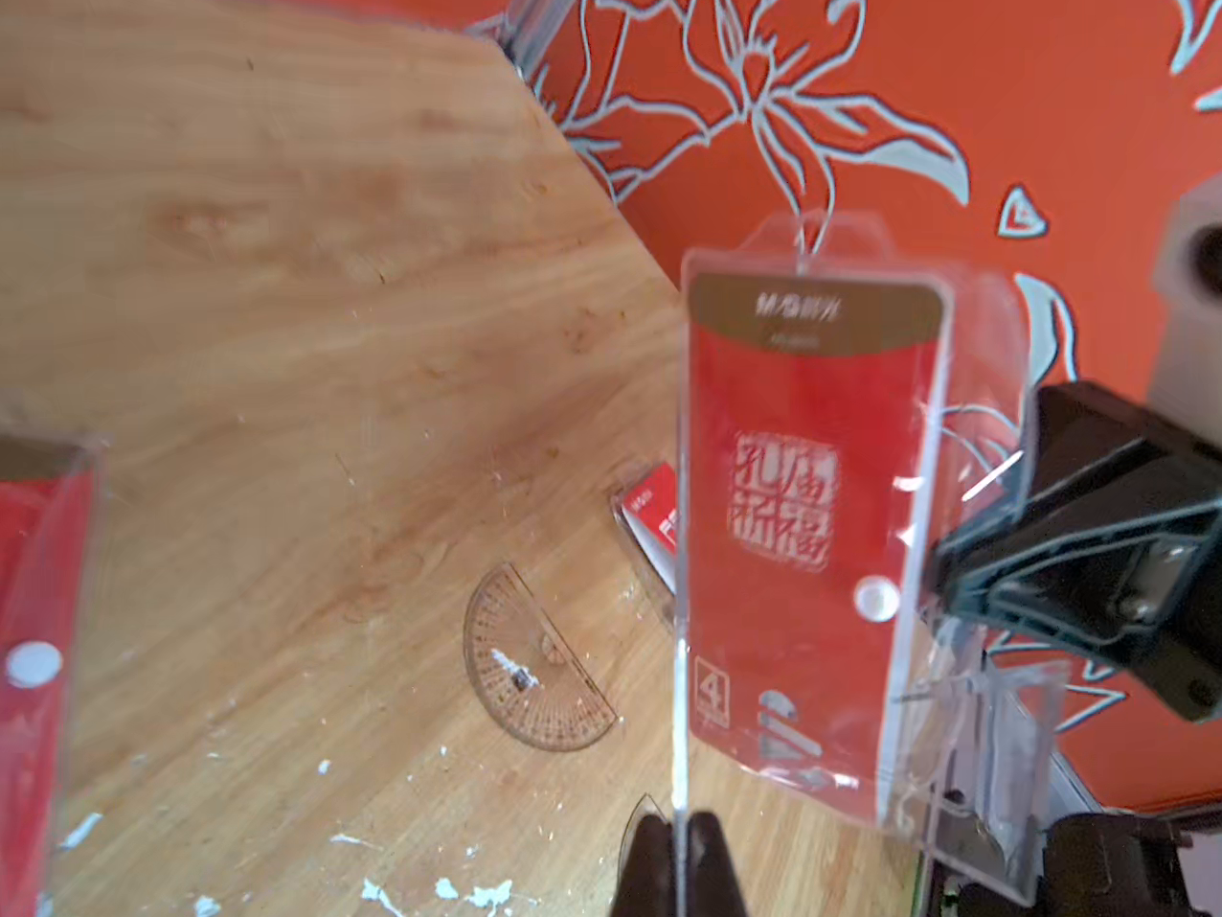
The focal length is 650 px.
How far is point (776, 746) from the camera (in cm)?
20.9
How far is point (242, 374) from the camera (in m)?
0.298
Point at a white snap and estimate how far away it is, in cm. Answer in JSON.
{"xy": [31, 664], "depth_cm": 19.9}
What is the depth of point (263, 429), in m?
0.293
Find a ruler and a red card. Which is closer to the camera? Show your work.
Ruler: pixel (535, 688), depth ≈ 32.2 cm
Red card: pixel (816, 361), depth ≈ 17.5 cm
Depths: 17.5 < 32.2
Answer: red card
